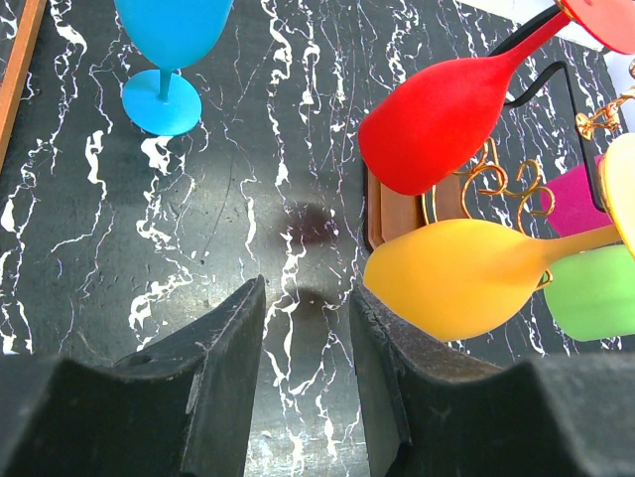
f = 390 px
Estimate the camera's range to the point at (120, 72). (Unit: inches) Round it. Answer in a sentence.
The depth of the point at (120, 72) is 15 inches.
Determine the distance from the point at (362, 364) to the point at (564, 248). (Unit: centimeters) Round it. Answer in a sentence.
Measured point to point, the point at (362, 364) and the point at (564, 248) are 13 centimeters apart.
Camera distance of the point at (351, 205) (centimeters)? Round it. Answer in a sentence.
Seen from the camera, the point at (351, 205) lies at a depth of 44 centimeters.
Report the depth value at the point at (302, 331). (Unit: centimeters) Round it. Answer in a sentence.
Seen from the camera, the point at (302, 331) lies at a depth of 37 centimeters.
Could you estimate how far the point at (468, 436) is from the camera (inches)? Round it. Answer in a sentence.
The distance between the lens and the point at (468, 436) is 2 inches.
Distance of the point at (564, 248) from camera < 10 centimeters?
Nope.
